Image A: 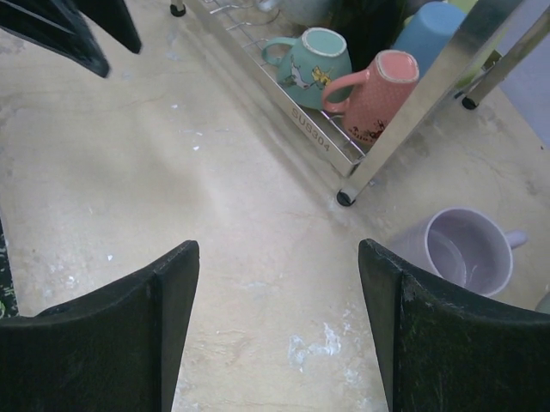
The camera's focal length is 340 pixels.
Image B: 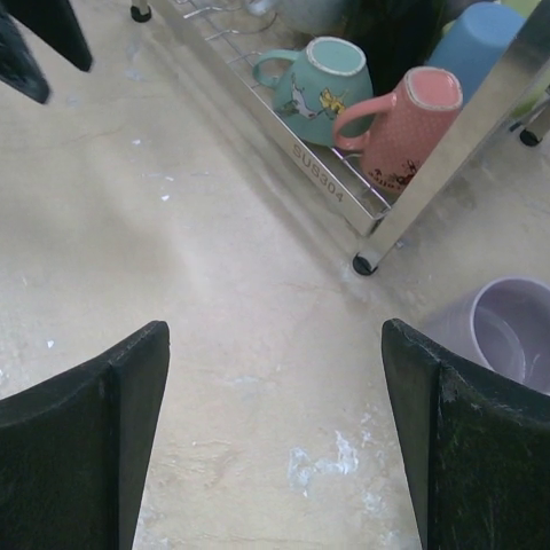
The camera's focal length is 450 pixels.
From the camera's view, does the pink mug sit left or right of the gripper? right
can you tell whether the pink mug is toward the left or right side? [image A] right
